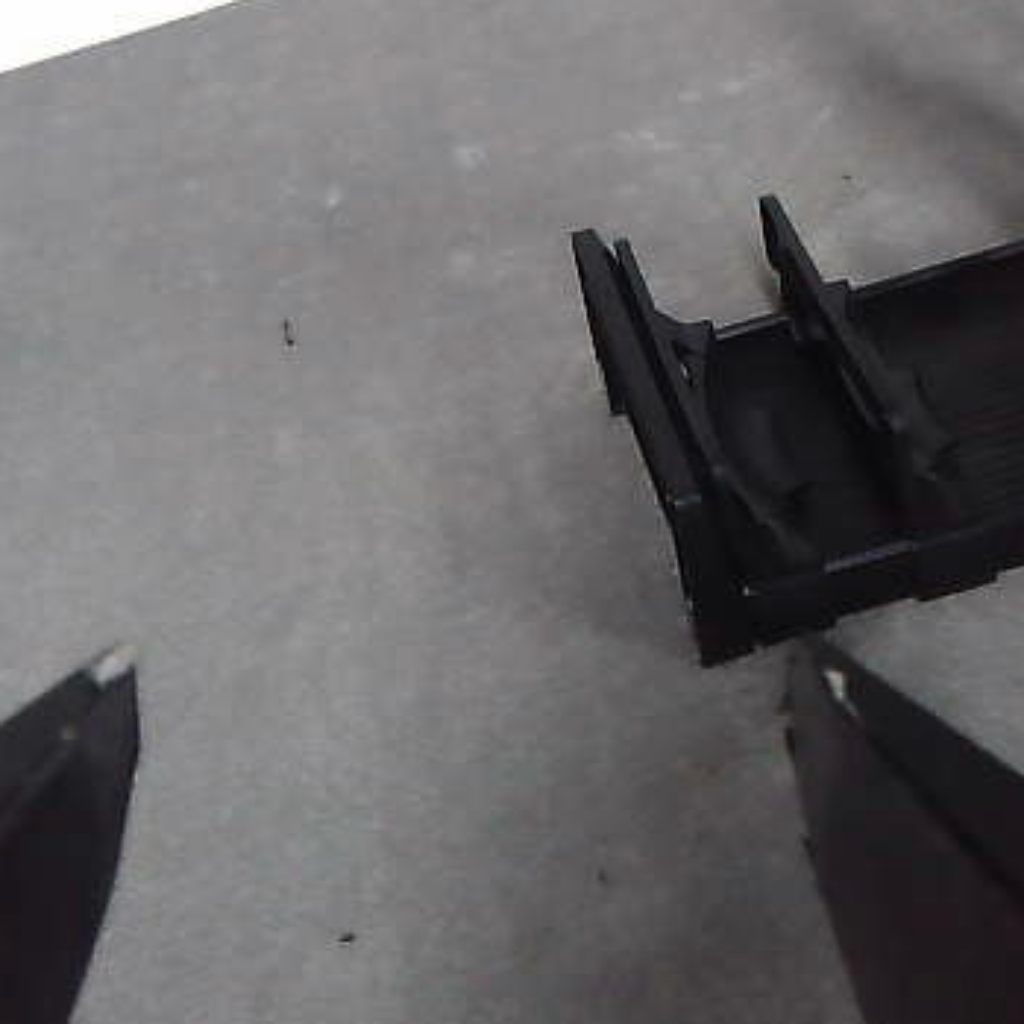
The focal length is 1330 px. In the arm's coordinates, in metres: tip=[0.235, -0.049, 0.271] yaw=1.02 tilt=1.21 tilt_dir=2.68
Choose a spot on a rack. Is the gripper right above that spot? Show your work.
Rack: at (972, 397)
Where the gripper would land: below the image
Error right in the image ≈ 0.115 m
Error up in the image ≈ 0.248 m
Image right, in the arm's axes = (cos(yaw), sin(yaw)) = (cos(1.02), sin(1.02)) = (0.523, 0.852)
Image up, in the arm's axes = (-sin(yaw), cos(yaw)) = (-0.852, 0.523)
Move = error right × image right + error up × image up = 0.115 × (0.523, 0.852) + 0.248 × (-0.852, 0.523) = (-0.151, 0.228) m
Target = tip + move = (0.235, -0.049) + (-0.151, 0.228) = (0.084, 0.179) m
Length of the move = √((-0.151)² + 0.228²) = 0.273 m
Lined up (within 0.02 m)? 0.273 ≥ 0.02, so no
